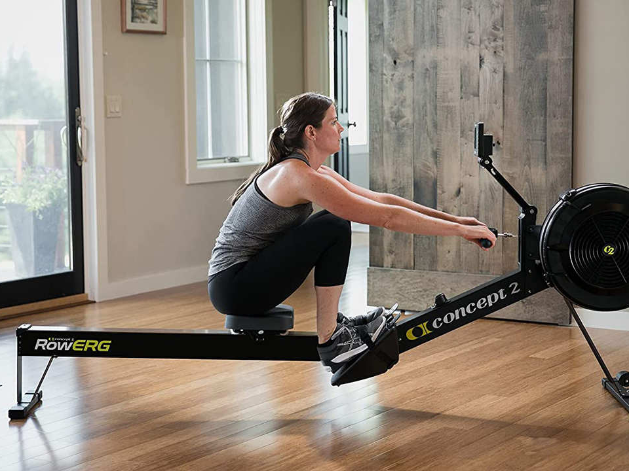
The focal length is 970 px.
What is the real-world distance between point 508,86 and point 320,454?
2466 millimetres

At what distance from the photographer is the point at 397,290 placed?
510cm

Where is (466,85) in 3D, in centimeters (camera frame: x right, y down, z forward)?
(75, -75, 479)

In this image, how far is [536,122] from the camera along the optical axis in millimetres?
4635

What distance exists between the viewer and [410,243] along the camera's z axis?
5.04 metres

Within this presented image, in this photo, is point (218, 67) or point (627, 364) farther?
point (218, 67)

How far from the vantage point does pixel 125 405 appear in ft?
11.2

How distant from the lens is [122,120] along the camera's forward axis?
5.60 metres

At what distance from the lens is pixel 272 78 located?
656 cm

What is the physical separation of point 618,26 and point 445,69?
0.86m

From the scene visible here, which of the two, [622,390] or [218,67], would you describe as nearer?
[622,390]

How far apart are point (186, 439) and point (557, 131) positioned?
2483 mm

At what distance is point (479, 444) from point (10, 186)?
314cm

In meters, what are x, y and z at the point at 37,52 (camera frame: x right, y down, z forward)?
(-1.47, -0.97, 5.18)

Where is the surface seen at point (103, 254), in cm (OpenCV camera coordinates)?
(-120, 11, 553)

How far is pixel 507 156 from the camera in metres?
4.72

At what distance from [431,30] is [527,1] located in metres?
0.51

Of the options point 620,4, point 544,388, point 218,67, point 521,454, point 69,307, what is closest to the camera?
point 521,454

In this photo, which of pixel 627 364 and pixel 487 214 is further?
pixel 487 214

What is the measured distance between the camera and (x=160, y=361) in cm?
408

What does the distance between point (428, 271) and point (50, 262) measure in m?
2.06

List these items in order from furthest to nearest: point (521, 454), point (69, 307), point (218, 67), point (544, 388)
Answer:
point (218, 67), point (69, 307), point (544, 388), point (521, 454)

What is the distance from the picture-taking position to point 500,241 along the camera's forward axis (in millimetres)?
4791
